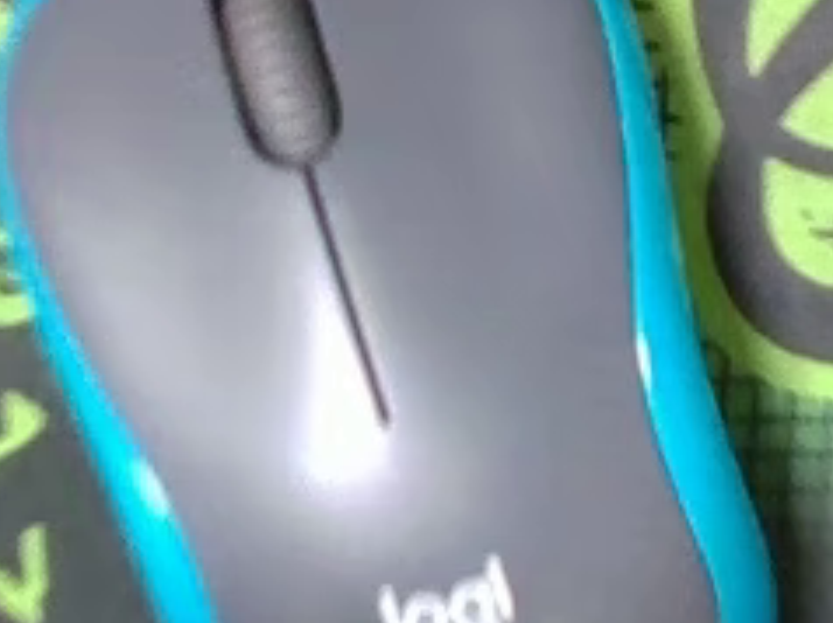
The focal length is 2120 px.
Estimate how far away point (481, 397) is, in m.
0.174
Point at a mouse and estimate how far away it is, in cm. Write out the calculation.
Position in the image: (334, 180)
Endpoints: (88, 446), (679, 249)
Span in the image = sqrt((679 - 88)^2 + (446 - 249)^2) = 623 px
Physical span ≈ 5.4 cm
Depth = focal length * physical span / span in the image = 2120 * 5.4 / 623 = 18.4 cm
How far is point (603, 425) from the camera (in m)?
0.176
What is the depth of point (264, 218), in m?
0.174
